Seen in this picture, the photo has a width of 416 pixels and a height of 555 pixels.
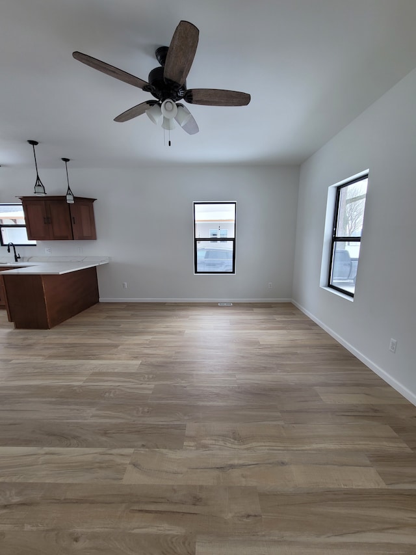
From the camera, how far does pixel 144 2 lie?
1.27m

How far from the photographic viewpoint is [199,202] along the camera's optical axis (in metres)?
4.46

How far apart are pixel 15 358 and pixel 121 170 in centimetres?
362

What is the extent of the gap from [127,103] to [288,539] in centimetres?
343

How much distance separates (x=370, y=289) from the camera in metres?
2.34

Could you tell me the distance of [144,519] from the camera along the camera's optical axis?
1.09 meters

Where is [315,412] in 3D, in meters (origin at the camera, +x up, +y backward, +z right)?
(-1.09, -1.76, 0.87)

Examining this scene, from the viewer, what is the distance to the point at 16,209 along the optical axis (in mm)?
4527

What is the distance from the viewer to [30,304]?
334cm

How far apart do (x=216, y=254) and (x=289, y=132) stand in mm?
2478

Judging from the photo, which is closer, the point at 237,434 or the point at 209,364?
the point at 237,434

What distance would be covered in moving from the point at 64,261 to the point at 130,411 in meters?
3.95

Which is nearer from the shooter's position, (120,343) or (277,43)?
(277,43)

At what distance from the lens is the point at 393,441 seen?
1496 mm

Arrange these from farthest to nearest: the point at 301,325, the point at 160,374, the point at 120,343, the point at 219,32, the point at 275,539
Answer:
the point at 301,325
the point at 120,343
the point at 160,374
the point at 219,32
the point at 275,539

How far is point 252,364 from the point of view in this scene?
7.98ft

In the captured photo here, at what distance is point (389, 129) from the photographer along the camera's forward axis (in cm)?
208

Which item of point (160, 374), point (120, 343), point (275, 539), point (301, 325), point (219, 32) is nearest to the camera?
point (275, 539)

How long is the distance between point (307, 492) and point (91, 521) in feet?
3.72

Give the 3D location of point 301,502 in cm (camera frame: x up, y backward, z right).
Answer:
(-120, -116, 50)

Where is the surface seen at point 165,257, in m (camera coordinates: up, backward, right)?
(0.43, -4.64, -0.91)

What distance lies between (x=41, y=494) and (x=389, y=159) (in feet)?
11.9

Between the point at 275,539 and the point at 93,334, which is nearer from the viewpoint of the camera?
the point at 275,539
